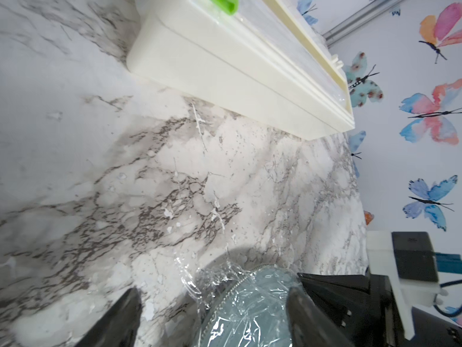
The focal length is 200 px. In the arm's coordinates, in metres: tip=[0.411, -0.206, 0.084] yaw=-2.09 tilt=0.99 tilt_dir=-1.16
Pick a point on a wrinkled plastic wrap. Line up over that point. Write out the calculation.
Wrinkled plastic wrap: at (240, 298)
Going straight down, the gripper lands at: (145, 277)
Offset right in the image ≈ 0.086 m
Offset up in the image ≈ -0.024 m
Image right, in the arm's axes = (cos(yaw), sin(yaw)) = (cos(-2.09), sin(-2.09)) = (-0.496, -0.868)
Image up, in the arm's axes = (-sin(yaw), cos(yaw)) = (0.868, -0.496)
Move = offset right × image right + offset up × image up = 0.086 × (-0.496, -0.868) + (-0.024) × (0.868, -0.496) = (-0.063, -0.063) m
New position = tip + move = (0.411, -0.206) + (-0.063, -0.063) = (0.348, -0.269) m
Distance to move = √((-0.063)² + (-0.063)²) = 0.089 m
Lined up to begin with (within 0.02 m)? 0.089 ≥ 0.02, so no
